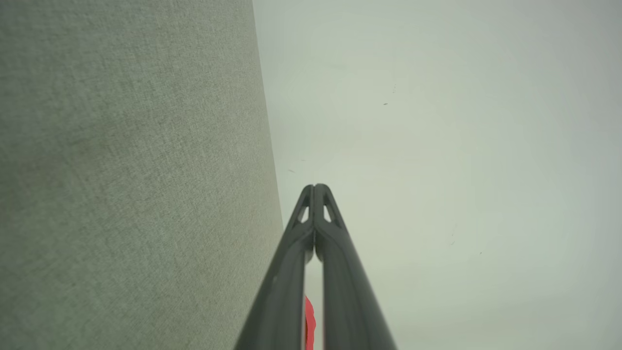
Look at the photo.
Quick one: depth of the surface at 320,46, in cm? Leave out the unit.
45.2
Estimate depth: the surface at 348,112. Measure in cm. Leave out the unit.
50.7
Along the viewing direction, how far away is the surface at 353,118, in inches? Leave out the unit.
20.2
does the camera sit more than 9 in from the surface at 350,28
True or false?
true
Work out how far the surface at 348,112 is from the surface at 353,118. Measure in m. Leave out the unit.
0.018
